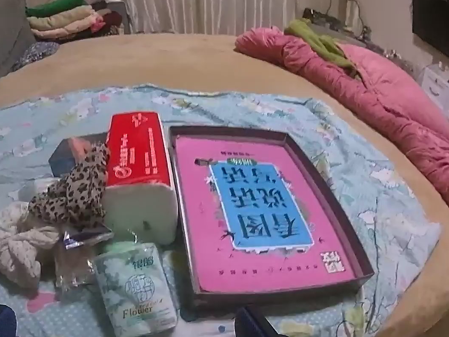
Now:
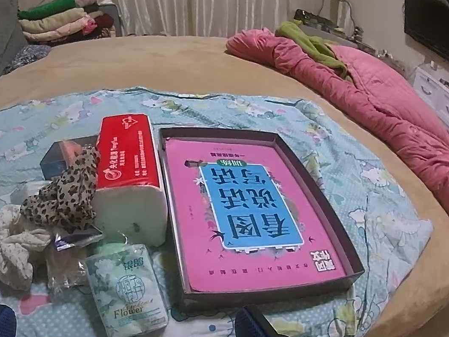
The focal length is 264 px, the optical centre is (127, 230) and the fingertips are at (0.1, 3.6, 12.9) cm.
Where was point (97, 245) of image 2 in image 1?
[106, 243]
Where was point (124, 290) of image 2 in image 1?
[133, 289]
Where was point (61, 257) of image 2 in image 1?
[70, 255]
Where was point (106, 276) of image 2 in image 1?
[115, 275]
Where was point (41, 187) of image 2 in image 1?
[50, 184]
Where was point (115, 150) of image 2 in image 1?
[125, 147]
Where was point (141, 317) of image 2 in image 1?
[150, 317]
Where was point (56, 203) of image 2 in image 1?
[65, 201]
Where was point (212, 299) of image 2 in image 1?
[222, 299]
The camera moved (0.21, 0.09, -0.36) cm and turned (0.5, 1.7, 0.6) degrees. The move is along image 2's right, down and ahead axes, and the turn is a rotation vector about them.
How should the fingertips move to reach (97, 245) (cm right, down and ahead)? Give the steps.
Match in image 1: (106, 243)
Lens distortion: small
With the camera's turn undone = (106, 243) rotated by (-0.5, -1.7, -0.6) degrees = (98, 246)
Disparity in x = 98 - 97 = 1 px, too small to triangulate
Depth ≈ 26.7 cm
Right of the camera = (x - centre x) · depth / focal length = (97 - 127) · 26.7 / 264 = -3.0 cm
Down from the camera = (y - centre y) · depth / focal length = (245 - 230) · 26.7 / 264 = 1.5 cm
From the fingertips = (right, down, depth) - fingertips = (-3.0, 1.5, 26.7) - (0.1, 3.6, 12.9) = (-3.1, -2.1, 13.8) cm
Between the fingers? no
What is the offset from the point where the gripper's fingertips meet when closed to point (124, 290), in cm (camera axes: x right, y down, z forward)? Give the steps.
Match in image 1: (133, 289)
Lens distortion: small
With the camera's turn undone = (133, 289) rotated by (-0.5, -1.7, -0.6) degrees = (126, 291)
Disparity in x = 126 - 124 = 2 px, too small to triangulate
Depth ≈ 22.4 cm
Right of the camera = (x - centre x) · depth / focal length = (124 - 127) · 22.4 / 264 = -0.3 cm
Down from the camera = (y - centre y) · depth / focal length = (290 - 230) · 22.4 / 264 = 5.1 cm
From the fingertips = (right, down, depth) - fingertips = (-0.3, 5.1, 22.4) - (0.1, 3.6, 12.9) = (-0.4, 1.5, 9.5) cm
Between the fingers? no
